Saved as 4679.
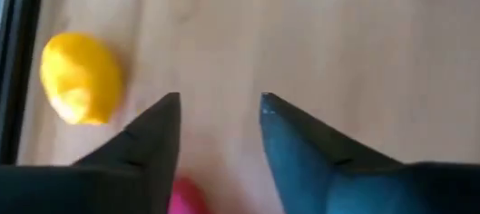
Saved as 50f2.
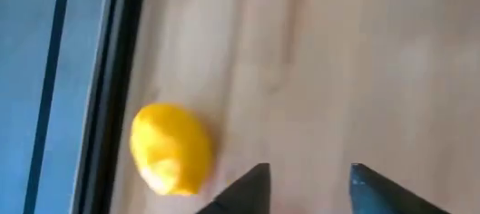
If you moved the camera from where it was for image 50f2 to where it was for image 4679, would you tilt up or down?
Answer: Down.
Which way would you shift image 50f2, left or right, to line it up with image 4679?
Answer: Left.
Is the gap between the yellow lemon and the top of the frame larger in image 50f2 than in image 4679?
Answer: Yes.
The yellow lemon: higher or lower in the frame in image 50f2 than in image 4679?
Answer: Lower.
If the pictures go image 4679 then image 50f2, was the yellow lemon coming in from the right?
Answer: No.
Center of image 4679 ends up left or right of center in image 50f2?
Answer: Right.
